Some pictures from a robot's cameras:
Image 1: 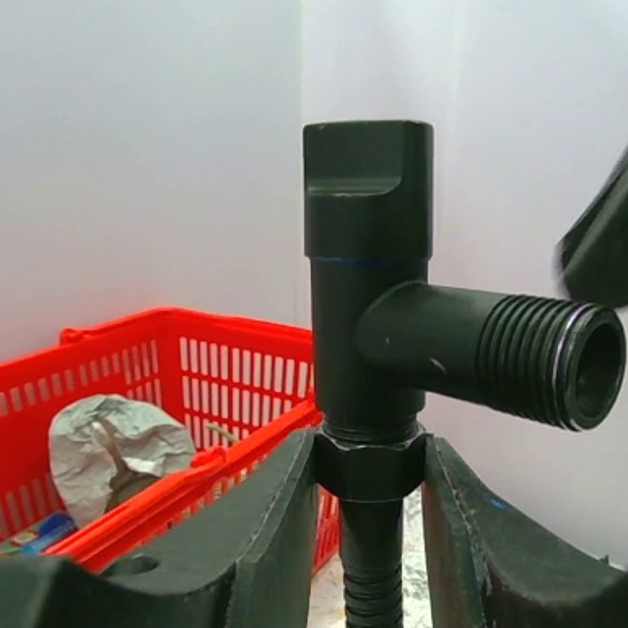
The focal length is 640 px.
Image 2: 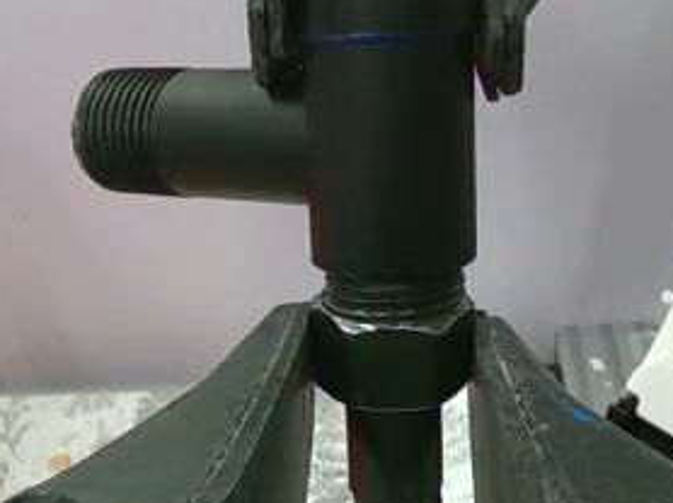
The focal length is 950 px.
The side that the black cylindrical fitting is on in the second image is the left.
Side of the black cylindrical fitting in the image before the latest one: right.
